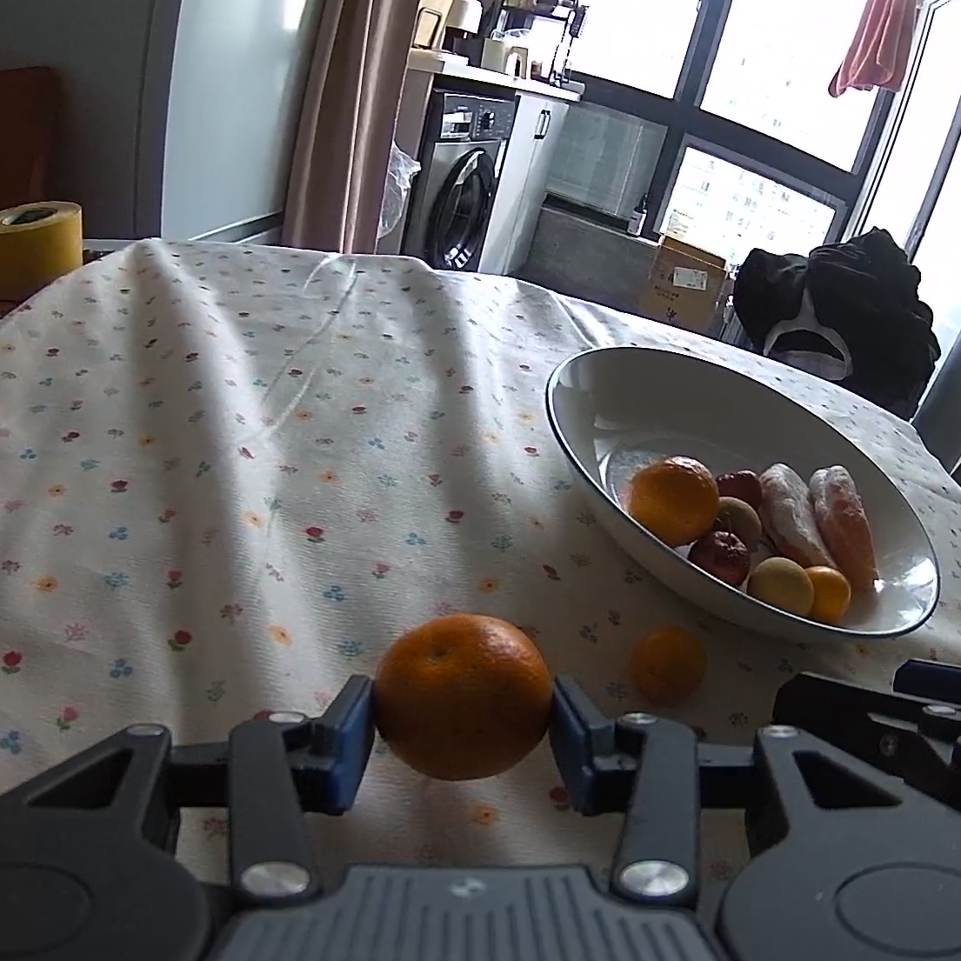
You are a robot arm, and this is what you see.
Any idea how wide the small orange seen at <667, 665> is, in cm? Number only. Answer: 2.7
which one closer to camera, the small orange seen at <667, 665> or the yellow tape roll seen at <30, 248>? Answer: small orange
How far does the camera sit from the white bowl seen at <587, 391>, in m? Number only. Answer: 0.302
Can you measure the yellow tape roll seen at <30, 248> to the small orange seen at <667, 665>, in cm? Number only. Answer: 43.1
